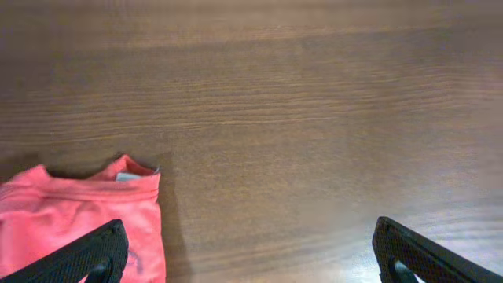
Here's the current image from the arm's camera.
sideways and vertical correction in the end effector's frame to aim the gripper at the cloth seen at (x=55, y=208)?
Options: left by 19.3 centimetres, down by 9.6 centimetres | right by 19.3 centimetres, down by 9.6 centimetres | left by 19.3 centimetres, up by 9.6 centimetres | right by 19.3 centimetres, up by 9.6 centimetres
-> left by 19.3 centimetres, down by 9.6 centimetres
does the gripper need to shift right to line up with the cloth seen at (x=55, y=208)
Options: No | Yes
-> No
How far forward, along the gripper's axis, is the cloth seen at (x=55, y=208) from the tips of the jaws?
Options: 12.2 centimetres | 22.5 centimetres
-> 12.2 centimetres
